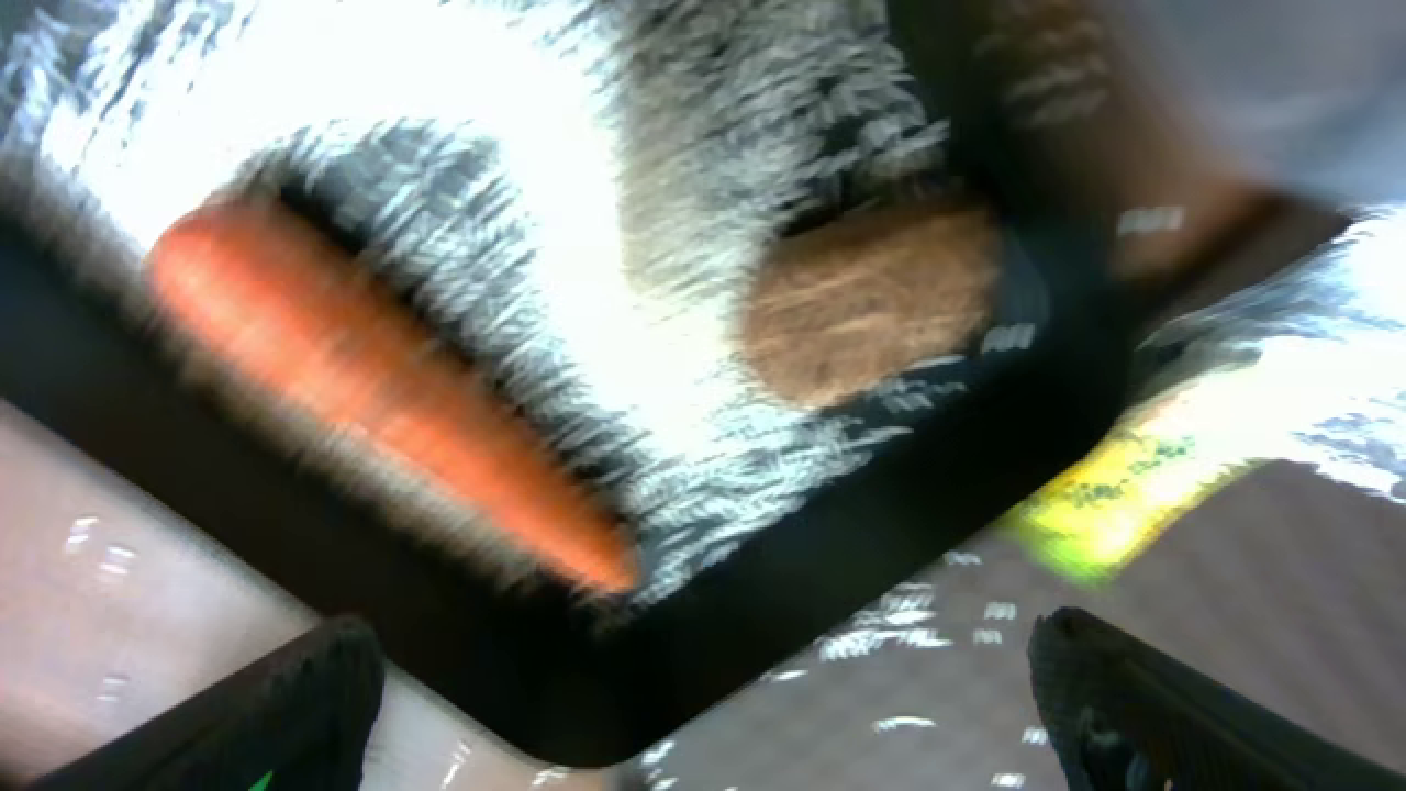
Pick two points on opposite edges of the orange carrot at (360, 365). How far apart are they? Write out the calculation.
Real size ≈ 14.0 cm
Endpoints: (173, 225), (635, 571)
Size in pixels = √((635 − 173)² + (571 − 225)²) = 577 px
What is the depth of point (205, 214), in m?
0.142
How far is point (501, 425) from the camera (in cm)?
18.2
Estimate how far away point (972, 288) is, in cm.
16.5
